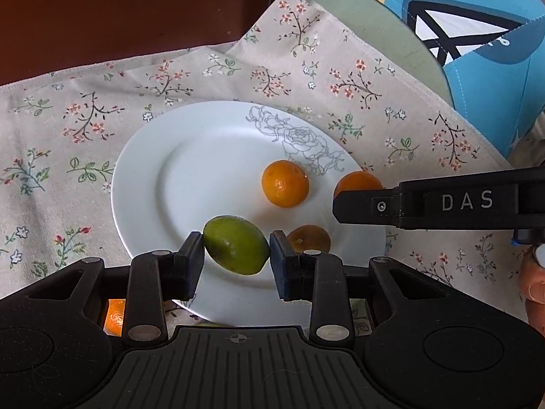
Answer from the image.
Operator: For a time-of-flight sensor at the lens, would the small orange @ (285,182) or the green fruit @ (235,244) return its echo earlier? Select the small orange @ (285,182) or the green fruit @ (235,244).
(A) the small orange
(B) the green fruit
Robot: B
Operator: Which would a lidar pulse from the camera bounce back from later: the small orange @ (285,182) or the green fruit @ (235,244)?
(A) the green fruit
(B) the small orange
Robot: B
